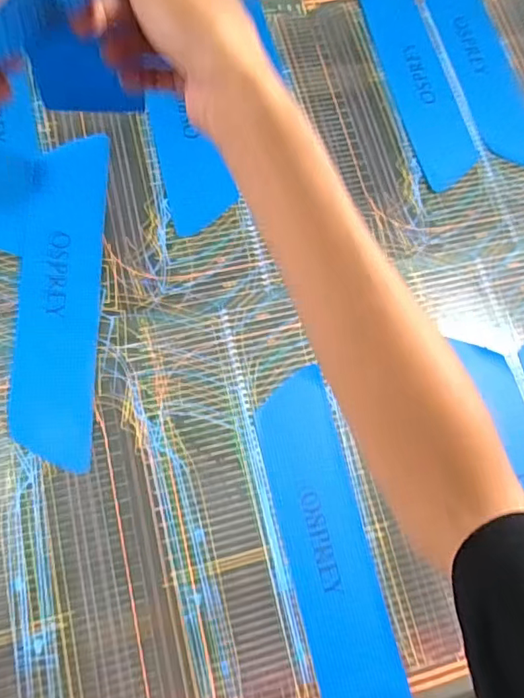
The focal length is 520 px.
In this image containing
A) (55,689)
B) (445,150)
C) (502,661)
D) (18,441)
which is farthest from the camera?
(445,150)

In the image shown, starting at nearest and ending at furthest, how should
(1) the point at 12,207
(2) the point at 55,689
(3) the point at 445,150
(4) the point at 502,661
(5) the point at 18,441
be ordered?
(4) the point at 502,661, (2) the point at 55,689, (5) the point at 18,441, (1) the point at 12,207, (3) the point at 445,150

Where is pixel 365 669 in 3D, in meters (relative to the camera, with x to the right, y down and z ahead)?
(0.126, 0.389, 0.617)

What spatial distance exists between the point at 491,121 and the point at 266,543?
77.9cm

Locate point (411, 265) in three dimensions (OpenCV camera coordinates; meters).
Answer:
(0.230, -0.128, 0.788)

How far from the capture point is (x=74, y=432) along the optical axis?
67.4 cm

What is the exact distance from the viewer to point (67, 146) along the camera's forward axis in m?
0.812

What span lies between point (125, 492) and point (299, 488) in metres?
0.221

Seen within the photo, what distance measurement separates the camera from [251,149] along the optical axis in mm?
268

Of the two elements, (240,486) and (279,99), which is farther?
(240,486)

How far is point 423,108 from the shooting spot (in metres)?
0.873

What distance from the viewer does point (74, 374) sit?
0.697 meters

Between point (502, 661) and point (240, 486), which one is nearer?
point (502, 661)

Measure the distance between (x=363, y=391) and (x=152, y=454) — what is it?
0.458 metres

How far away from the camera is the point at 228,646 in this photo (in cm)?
61.4

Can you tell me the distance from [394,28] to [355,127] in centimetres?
22.4

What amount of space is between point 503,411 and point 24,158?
0.801 metres

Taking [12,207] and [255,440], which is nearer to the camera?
[255,440]

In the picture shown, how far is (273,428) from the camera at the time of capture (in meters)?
0.694

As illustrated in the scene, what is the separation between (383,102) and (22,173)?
1.933ft

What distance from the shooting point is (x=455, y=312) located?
774 millimetres

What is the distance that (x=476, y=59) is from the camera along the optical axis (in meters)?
0.920

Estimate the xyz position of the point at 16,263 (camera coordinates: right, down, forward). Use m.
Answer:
(-0.346, -0.121, 0.751)
